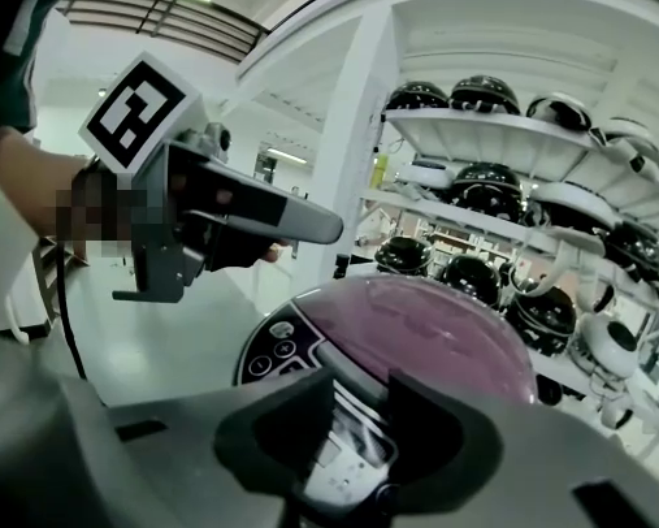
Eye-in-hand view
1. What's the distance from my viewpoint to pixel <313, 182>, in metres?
1.043 metres
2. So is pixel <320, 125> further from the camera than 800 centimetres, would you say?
nope
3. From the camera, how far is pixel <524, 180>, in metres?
0.788 metres
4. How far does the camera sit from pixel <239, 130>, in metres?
3.516 metres
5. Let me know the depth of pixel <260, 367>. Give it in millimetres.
131 millimetres
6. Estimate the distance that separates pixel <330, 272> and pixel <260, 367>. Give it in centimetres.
96.0 centimetres
